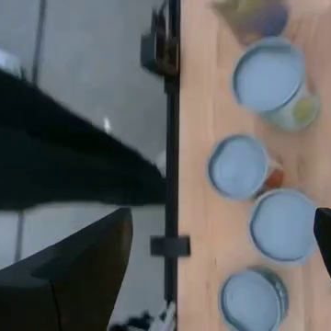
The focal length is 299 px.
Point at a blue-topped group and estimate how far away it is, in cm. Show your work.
Position in the image: (284, 225)
Opposite edges: (279, 260), (284, 188)
Span in the image = √((284 − 279)² + (260 − 188)²) = 72 px
True span ≈ 5.9 cm
Distance from the camera = focal length × true span / span in the image = 299 × 5.9 / 72 = 24.5 cm
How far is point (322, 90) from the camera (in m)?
0.295
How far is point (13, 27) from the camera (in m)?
2.394
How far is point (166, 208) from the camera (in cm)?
36.9
